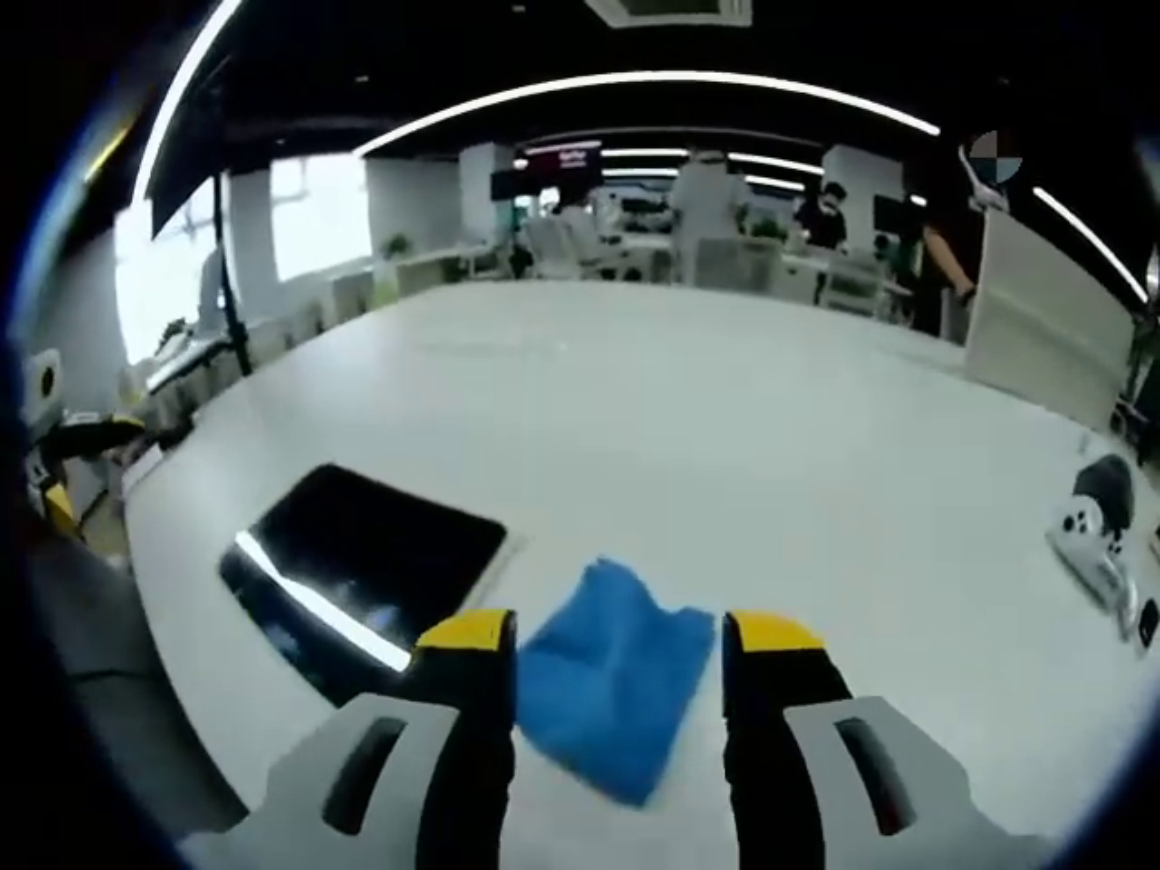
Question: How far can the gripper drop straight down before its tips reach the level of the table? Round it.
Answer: 6 cm

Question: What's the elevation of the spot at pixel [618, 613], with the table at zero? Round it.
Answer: 2 cm

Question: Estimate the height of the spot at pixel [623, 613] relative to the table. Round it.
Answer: 2 cm

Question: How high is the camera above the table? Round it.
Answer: 18 cm

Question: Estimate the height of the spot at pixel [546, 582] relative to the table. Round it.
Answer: 0 cm

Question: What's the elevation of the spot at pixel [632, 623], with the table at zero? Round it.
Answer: 2 cm

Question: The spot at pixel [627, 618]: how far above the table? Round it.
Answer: 2 cm

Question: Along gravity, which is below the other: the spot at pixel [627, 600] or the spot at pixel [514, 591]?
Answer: the spot at pixel [514, 591]

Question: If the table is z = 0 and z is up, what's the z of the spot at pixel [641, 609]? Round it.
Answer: 2 cm

